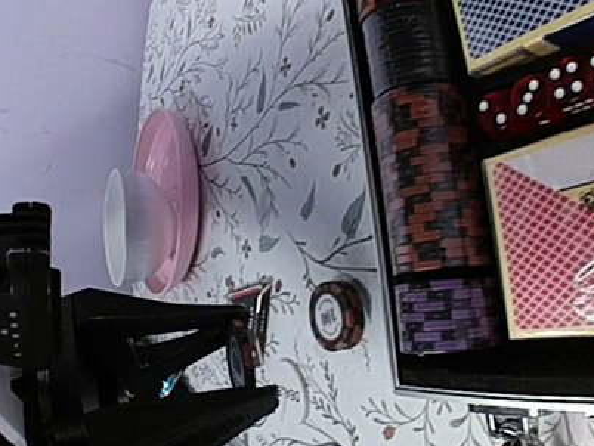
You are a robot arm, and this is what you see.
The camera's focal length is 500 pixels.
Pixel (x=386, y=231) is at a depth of 0.207 m.
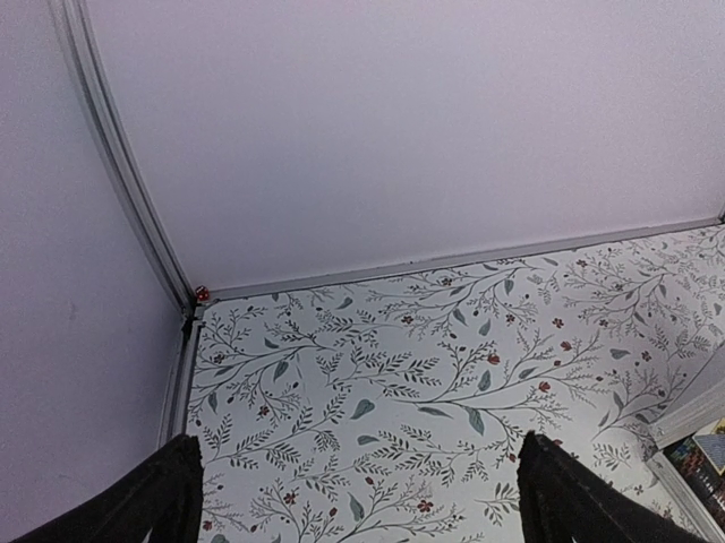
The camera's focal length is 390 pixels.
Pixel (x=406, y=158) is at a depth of 0.497 m.
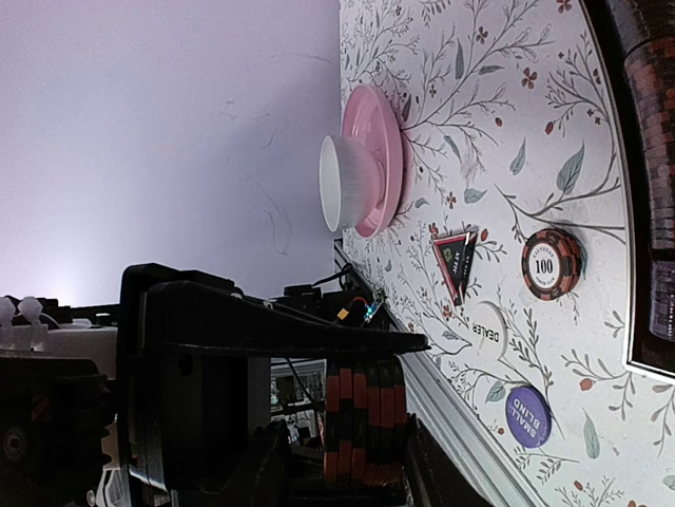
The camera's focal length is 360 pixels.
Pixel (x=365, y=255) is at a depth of 0.556 m.
